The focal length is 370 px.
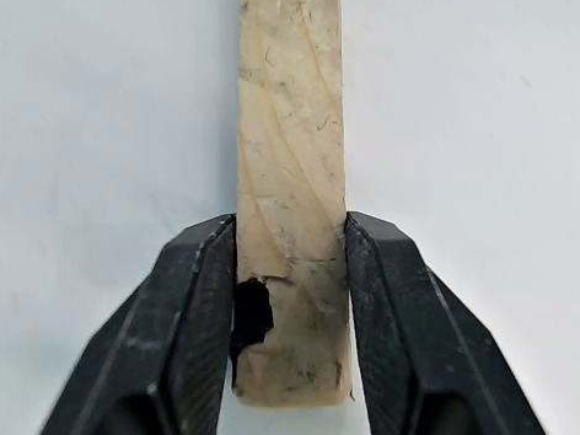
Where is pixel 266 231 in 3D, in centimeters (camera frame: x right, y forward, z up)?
(-0.6, 9.1, -0.3)

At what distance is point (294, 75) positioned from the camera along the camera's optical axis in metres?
0.100

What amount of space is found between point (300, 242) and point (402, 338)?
3.8 centimetres

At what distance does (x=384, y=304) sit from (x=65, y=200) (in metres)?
0.092

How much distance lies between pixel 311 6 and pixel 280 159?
45mm

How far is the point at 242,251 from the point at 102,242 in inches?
1.65

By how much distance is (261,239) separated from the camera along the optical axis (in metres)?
0.091

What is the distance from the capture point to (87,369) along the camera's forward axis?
58 mm

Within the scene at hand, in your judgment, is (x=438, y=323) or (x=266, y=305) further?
(x=266, y=305)

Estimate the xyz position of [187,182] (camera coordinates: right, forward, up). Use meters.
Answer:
(-0.029, 0.106, 0.010)

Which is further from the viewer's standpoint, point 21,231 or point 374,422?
point 21,231

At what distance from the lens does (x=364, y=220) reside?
0.088m

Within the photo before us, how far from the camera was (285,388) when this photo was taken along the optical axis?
8.5cm

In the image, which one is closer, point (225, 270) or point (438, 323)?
point (438, 323)

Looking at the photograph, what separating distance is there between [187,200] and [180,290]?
45 millimetres

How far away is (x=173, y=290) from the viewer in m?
0.064

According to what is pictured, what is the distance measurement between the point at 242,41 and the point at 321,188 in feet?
0.155

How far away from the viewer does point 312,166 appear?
3.75 inches

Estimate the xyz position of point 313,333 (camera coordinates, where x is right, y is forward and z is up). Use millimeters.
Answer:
(6, 88, -27)

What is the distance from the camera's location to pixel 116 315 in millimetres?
62

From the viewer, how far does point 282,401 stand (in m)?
0.085
